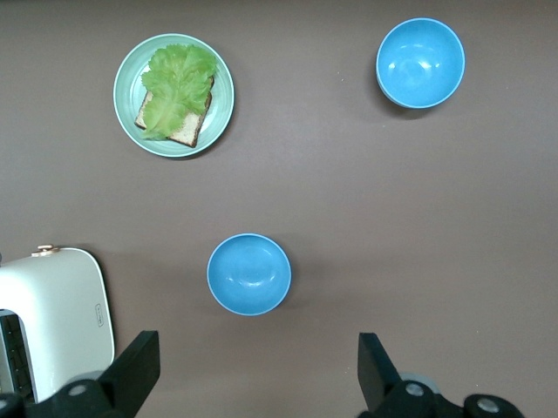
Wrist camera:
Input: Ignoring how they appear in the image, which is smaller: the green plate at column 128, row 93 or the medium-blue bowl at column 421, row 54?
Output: the medium-blue bowl
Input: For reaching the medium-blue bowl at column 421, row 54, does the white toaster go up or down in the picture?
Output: up
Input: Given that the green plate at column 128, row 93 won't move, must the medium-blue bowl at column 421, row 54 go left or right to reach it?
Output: left
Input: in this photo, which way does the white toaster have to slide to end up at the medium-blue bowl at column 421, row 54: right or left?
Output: right
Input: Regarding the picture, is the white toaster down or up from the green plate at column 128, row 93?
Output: down
